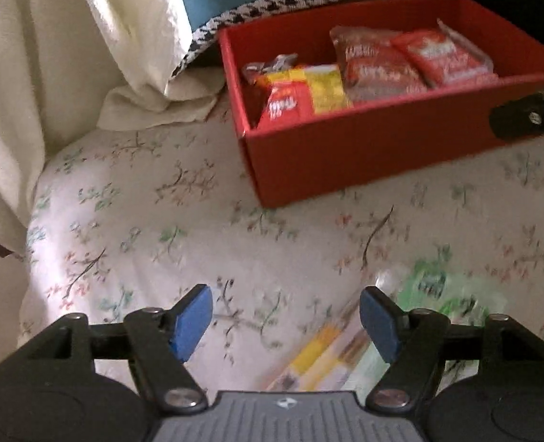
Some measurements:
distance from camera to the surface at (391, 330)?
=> 105 mm
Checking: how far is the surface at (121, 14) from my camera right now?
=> 246 mm
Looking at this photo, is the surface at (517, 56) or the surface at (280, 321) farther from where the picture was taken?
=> The surface at (517, 56)
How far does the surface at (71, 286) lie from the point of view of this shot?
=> 243 mm
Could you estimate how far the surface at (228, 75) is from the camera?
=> 249 mm
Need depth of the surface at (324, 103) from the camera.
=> 255 mm
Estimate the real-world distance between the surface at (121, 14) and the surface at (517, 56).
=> 373 mm
